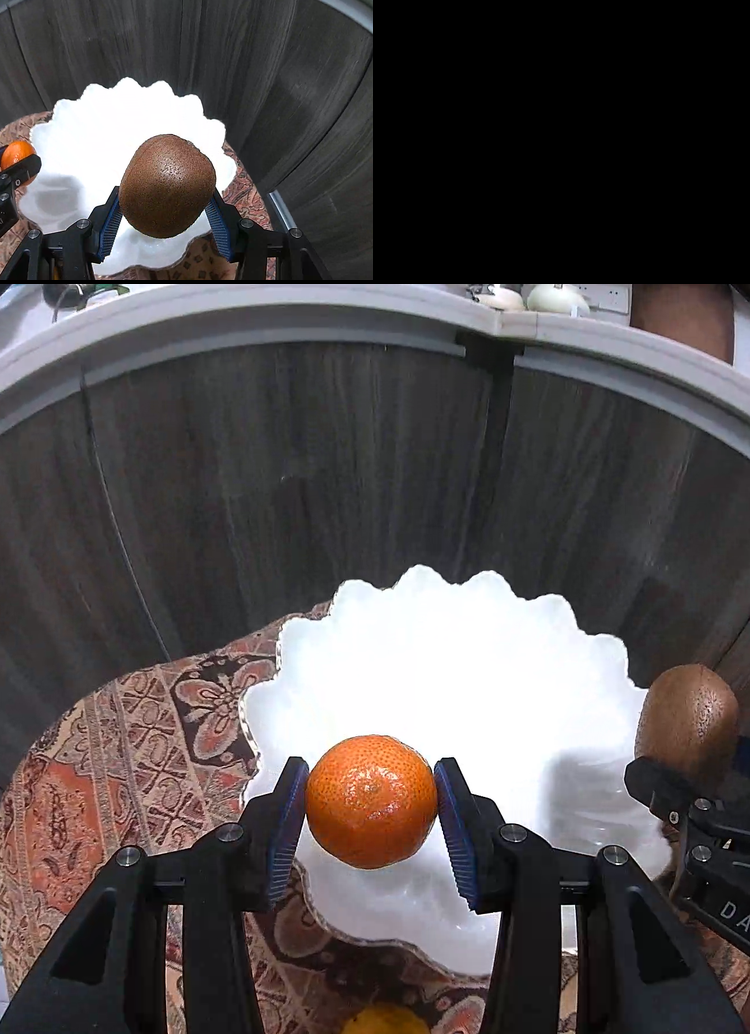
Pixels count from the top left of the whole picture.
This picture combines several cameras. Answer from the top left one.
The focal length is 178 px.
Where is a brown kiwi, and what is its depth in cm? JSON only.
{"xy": [167, 186], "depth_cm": 8.2}
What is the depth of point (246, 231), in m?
0.07
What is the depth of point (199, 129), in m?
0.25
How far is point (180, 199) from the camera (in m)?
0.08
